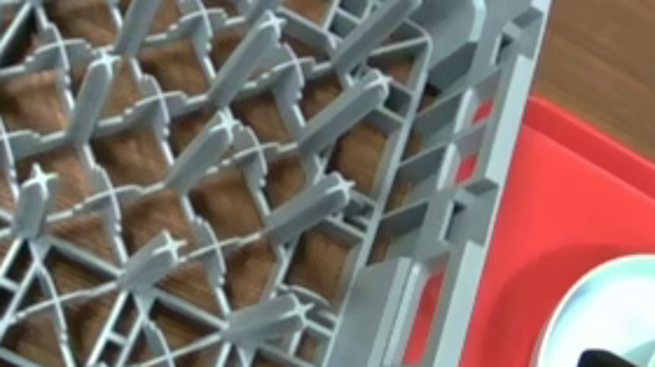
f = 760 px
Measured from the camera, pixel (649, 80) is 53.9cm away.
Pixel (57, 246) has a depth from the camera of 32.8cm.
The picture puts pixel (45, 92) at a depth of 35.6cm.
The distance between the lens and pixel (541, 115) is 47.3cm.
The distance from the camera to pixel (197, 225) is 36.1cm.
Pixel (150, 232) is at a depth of 36.0cm.
